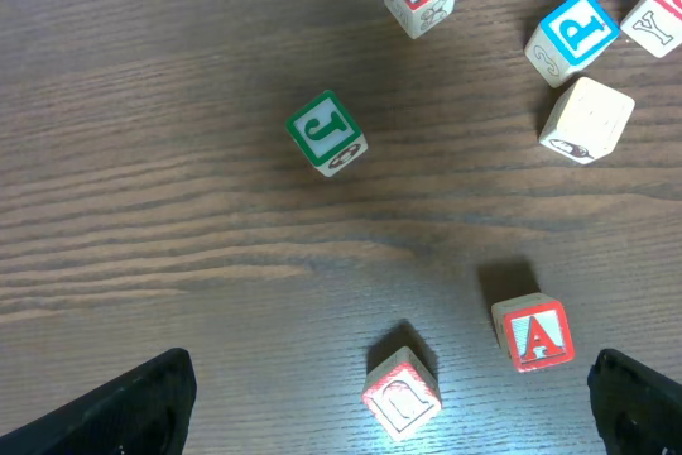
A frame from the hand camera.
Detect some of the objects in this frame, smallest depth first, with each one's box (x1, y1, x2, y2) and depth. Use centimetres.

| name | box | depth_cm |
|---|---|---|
| wooden alphabet block | [491, 293, 576, 373] | 20.0 |
| wooden alphabet block | [539, 77, 635, 164] | 20.2 |
| wooden alphabet block | [362, 346, 442, 441] | 20.2 |
| wooden alphabet block | [524, 0, 620, 87] | 20.4 |
| wooden alphabet block | [287, 91, 368, 177] | 20.8 |

